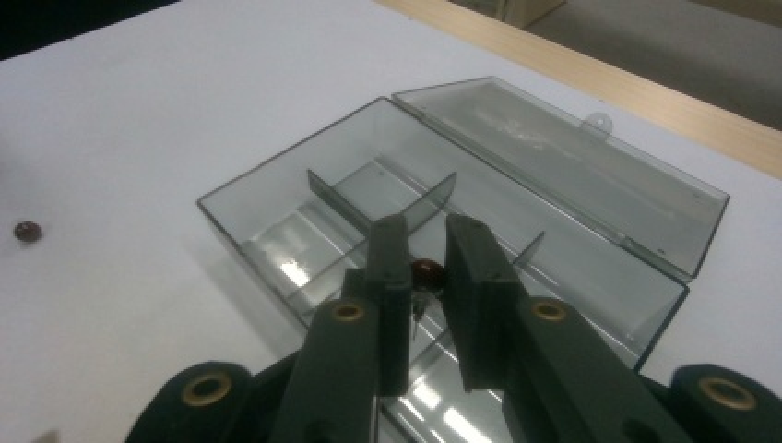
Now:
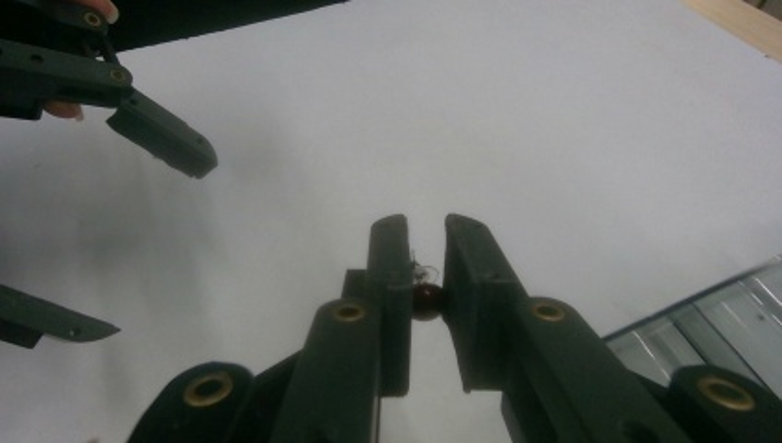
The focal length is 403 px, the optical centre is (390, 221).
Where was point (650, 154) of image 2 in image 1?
[324, 96]
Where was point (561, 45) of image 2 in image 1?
[265, 38]
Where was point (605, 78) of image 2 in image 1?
[297, 54]
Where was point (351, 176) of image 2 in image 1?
[79, 168]
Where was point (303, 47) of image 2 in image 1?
[32, 82]
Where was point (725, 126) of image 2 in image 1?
[379, 67]
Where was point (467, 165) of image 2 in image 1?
[182, 136]
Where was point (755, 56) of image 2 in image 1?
[402, 19]
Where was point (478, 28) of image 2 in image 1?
[197, 39]
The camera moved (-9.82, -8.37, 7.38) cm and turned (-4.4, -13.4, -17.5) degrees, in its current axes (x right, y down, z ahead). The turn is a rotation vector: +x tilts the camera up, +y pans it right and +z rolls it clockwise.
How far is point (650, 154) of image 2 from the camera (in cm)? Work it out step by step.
Same point in image 1: (324, 96)
Lens distortion: small
With the camera's turn undone = (324, 96) rotated by (4.4, 13.4, 17.5) degrees = (464, 61)
Disparity in x = 464 − 650 = -186 px
Pixels from centre = 464 − 390 = 74 px
Depth = (focal length × move right − pixels from centre × move ahead) / disparity = (403 × (-9.82) − 74 × 7.38) / (-186) = (-3957.46 − 546.12) / (-186) = -4503.58 / (-186) = 24.2 cm
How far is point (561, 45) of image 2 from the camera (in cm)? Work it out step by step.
Same point in image 1: (265, 38)
Lens distortion: small
With the camera's turn undone = (265, 38) rotated by (4.4, 13.4, 17.5) degrees = (424, -10)
Disparity in x = 424 − 561 = -137 px
Pixels from centre = 424 − 390 = 34 px
Depth = (focal length × move right − pixels from centre × move ahead) / disparity = (403 × (-9.82) − 34 × 7.38) / (-137) = (-3957.46 − 250.92) / (-137) = -4208.38 / (-137) = 30.7 cm
